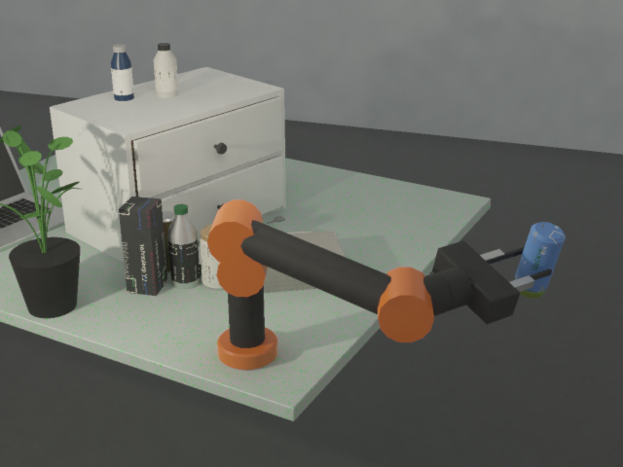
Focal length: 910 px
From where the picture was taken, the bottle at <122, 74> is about 216 centimeters away.
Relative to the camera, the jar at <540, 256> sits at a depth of 161 centimeters.
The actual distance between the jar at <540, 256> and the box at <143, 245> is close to 83 centimeters.
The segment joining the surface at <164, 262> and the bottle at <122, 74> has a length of 48 centimeters.
